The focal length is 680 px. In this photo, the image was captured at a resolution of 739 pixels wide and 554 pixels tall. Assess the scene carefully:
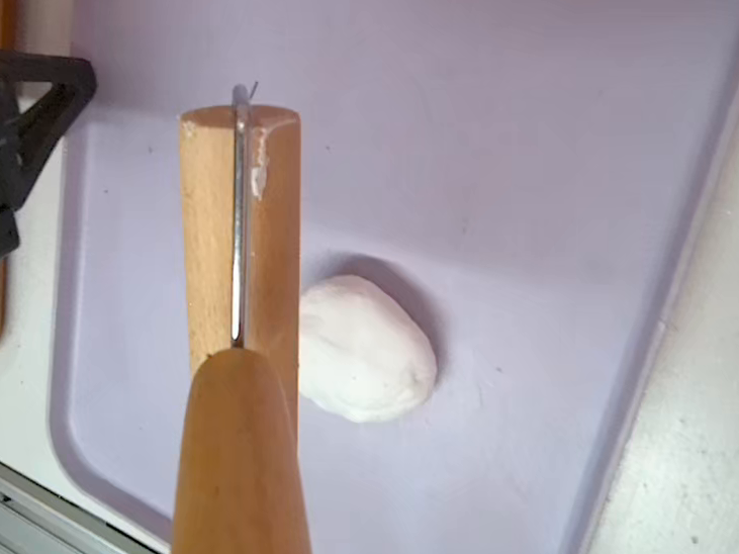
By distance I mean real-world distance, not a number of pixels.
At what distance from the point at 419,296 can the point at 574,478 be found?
8.5 centimetres

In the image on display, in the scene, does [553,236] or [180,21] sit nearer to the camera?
[553,236]

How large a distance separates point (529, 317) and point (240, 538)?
200 mm

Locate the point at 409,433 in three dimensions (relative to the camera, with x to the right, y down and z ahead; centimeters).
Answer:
(1.4, 6.1, 29.9)

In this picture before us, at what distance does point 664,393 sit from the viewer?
26.1 cm

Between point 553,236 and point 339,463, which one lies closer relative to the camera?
point 553,236

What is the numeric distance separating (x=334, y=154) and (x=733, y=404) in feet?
0.539

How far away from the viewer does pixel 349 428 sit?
0.309 m

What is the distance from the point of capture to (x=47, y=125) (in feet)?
0.978

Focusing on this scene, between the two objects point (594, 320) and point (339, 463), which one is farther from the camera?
point (339, 463)

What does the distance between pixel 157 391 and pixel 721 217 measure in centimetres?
25.7

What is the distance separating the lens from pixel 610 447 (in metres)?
0.271

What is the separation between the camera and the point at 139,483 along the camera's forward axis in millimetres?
362

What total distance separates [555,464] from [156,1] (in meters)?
0.252

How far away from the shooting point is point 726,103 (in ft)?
0.777

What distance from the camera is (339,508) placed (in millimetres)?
318

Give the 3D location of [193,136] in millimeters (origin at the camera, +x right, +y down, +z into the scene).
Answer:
(-41, -30, 148)

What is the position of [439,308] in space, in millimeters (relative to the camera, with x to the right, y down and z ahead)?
(25, 11, 283)

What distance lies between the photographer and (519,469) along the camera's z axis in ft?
0.934

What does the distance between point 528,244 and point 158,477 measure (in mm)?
224

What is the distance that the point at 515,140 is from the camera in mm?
260
